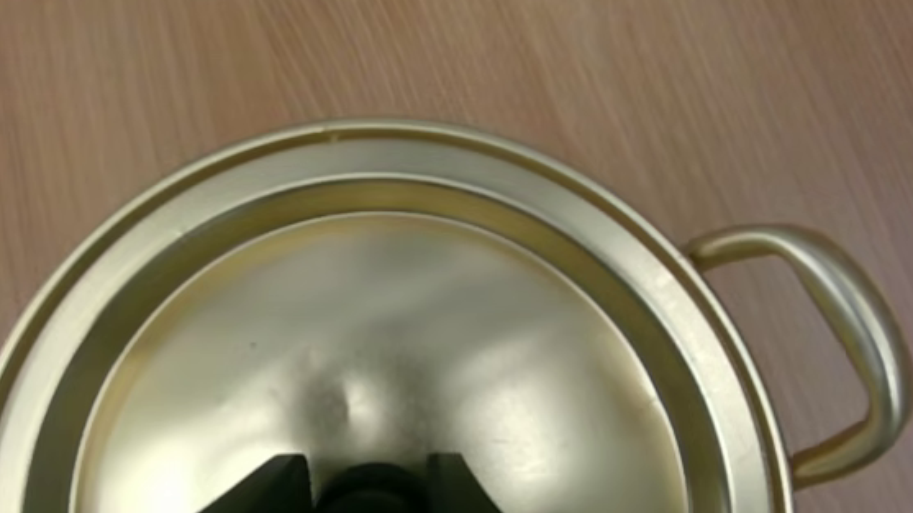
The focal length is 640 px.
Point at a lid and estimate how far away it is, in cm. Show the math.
Position in the image: (340, 292)
Opposite edges: (4, 353), (774, 429)
Apparent span = √((774 - 4)² + (429 - 353)²) = 774 px
Real span ≈ 16.7 cm
Depth = focal length · real span / apparent span = 640 · 16.7 / 774 = 13.8 cm
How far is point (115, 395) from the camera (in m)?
0.15
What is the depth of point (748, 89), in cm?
21.9
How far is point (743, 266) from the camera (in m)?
0.21
